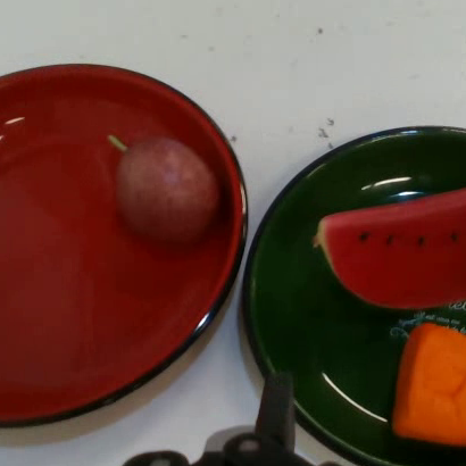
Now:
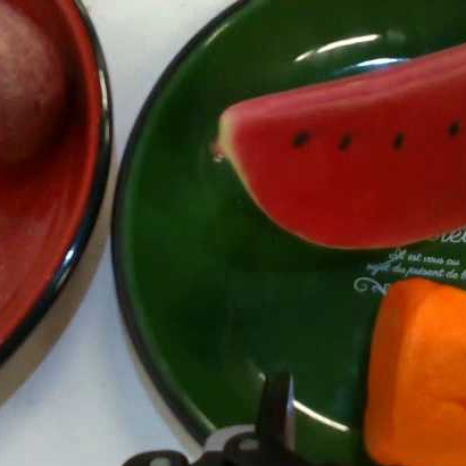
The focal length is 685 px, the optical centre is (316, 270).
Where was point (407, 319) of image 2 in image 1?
[420, 345]
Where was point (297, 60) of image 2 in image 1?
[362, 190]
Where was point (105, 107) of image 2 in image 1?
[243, 212]
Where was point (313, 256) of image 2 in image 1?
[364, 312]
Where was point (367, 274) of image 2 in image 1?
[399, 325]
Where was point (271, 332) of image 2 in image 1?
[335, 358]
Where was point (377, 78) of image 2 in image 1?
[410, 205]
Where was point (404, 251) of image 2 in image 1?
[423, 313]
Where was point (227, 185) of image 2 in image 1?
[312, 265]
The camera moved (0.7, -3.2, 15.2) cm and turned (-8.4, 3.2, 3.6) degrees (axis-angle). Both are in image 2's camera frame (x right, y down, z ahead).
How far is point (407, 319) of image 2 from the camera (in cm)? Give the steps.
Match in image 1: (420, 345)
Lens distortion: small
Corrected for the turn = (420, 345) rotated by (8.4, -3.2, -3.6) degrees = (382, 239)
Disparity in y = 239 - 319 = -80 px
Pixels from centre = 239 - 270 = -31 px
Depth = (focal length * move down - pixels from centre * move ahead) / disparity = (685 * (-3.2) - (-31) * 15.2) / (-80) = (-2192 - (-471.2)) / (-80) = -1720.8 / (-80) = 21.5 cm
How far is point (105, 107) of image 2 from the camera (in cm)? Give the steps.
Match in image 1: (243, 212)
Lens distortion: small
Corrected for the turn = (243, 212) rotated by (8.4, -3.2, -3.6) degrees = (195, 114)
Disparity in x = 195 - 105 = 90 px
Pixels from centre = 195 - 316 = -121 px
Depth = (focal length * move right - pixels from centre * move ahead) / disparity = (685 * 0.7 - (-121) * 15.2) / 90 = (479.5 - (-1839.2)) / 90 = 2318.7 / 90 = 25.8 cm
